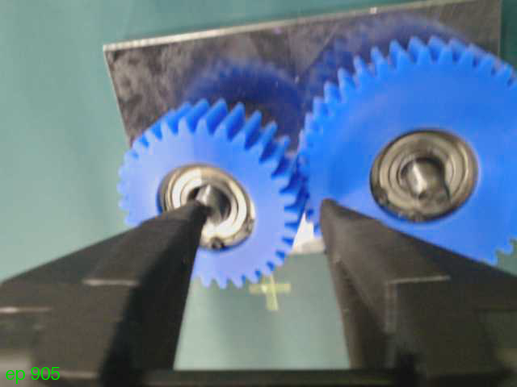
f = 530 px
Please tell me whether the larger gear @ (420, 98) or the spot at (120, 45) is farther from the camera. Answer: the spot at (120, 45)
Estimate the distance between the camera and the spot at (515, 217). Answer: ~6.7 in
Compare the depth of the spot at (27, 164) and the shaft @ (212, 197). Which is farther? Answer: the spot at (27, 164)
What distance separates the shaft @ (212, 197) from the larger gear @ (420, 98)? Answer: ~2.8 in
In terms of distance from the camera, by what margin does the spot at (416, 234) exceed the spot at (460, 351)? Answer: ~4.0 in
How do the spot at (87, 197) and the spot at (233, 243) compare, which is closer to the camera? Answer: the spot at (233, 243)
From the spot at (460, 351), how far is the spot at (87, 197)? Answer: ~8.3 in
